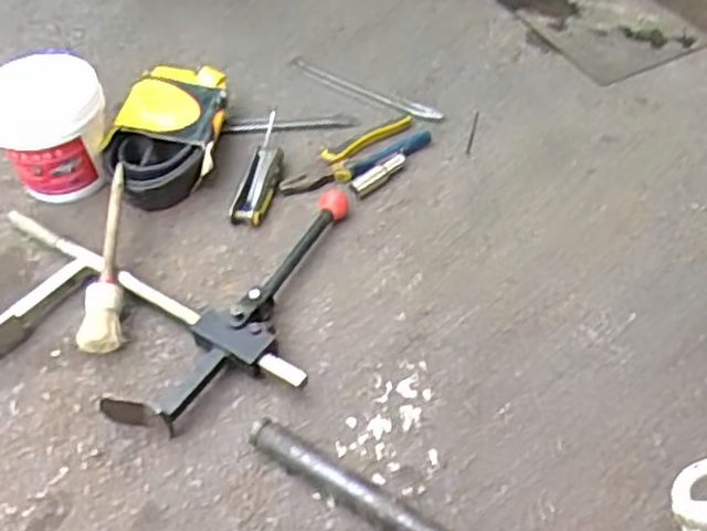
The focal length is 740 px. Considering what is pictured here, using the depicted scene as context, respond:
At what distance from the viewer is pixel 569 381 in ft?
2.284

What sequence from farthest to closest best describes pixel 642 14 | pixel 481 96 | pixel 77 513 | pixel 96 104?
pixel 642 14, pixel 481 96, pixel 96 104, pixel 77 513

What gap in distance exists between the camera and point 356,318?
750 mm

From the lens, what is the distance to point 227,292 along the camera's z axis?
0.764 metres

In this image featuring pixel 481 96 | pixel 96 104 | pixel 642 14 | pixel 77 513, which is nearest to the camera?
pixel 77 513

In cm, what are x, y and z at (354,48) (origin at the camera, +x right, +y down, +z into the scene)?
(0.1, -30.3, 104.0)

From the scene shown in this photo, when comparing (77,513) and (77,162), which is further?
(77,162)

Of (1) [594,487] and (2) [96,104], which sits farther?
(2) [96,104]

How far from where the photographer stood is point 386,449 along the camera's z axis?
0.658 meters

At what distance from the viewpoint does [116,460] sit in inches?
25.86

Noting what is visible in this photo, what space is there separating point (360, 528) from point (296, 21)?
72.9 centimetres

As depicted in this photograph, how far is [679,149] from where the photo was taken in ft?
2.893

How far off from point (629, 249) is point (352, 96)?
15.32 inches

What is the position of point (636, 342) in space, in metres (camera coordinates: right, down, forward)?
(0.274, 0.074, 0.719)

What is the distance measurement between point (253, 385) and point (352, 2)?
2.149ft

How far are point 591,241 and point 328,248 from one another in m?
0.282

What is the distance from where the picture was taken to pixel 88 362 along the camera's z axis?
2.360 feet

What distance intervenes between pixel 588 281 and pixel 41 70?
0.606 metres

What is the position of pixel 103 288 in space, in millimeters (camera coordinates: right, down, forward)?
(-247, 22, 734)

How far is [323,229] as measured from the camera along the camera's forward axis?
32.10 inches

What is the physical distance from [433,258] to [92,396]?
14.44 inches

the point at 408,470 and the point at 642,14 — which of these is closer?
the point at 408,470

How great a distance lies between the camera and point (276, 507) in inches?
24.69
